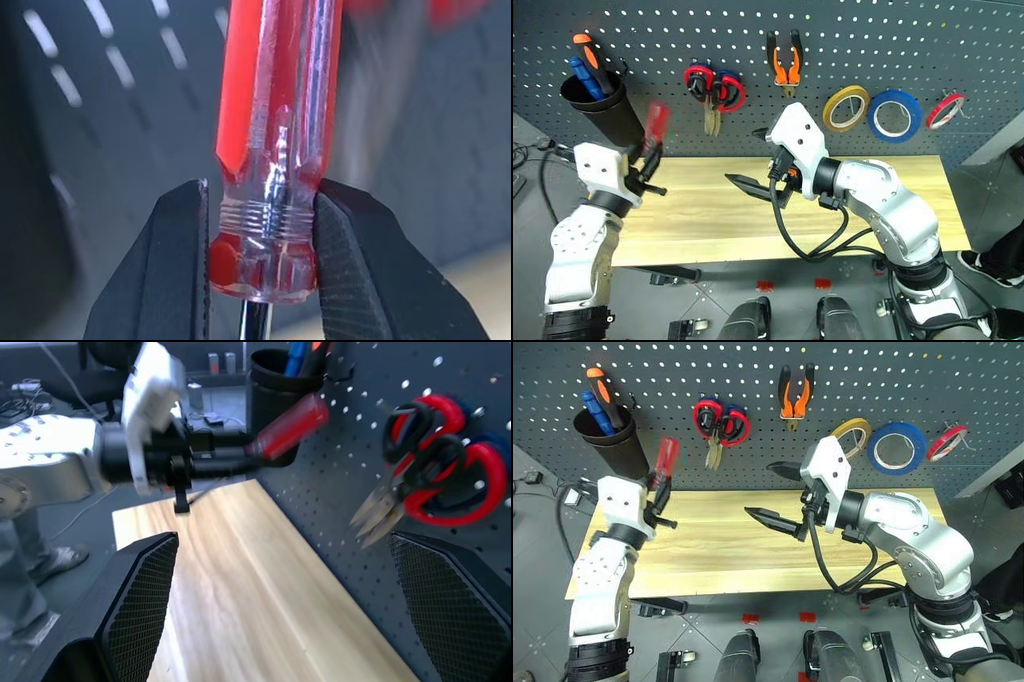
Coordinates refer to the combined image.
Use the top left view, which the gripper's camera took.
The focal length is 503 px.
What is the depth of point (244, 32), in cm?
9.6
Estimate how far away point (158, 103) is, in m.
0.215
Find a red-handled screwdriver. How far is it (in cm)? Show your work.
Location: (282, 34)
Opposite edges: (216, 147), (328, 159)
Apparent span = sqrt((328 - 216)^2 + (159 - 147)^2) = 113 px
Physical span: about 2.2 cm
Depth = focal length * physical span / apparent span = 503 * 2.2 / 113 = 9.8 cm
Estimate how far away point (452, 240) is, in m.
0.309
